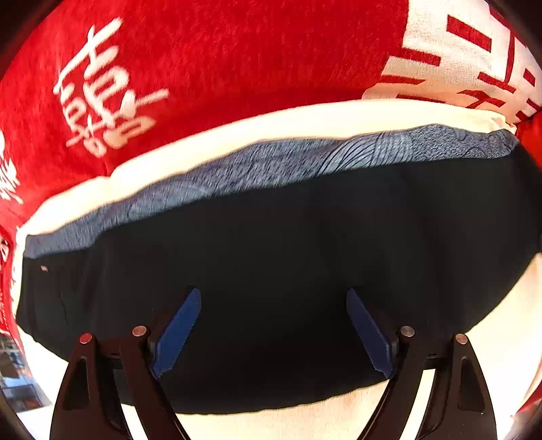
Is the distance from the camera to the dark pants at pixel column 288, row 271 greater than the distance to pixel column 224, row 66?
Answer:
no
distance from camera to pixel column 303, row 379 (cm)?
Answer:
10.1
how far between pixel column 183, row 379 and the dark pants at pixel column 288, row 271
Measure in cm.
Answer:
11.1
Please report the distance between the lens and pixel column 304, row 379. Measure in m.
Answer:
0.101
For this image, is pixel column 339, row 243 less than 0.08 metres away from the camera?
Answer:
no
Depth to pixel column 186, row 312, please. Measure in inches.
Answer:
3.6
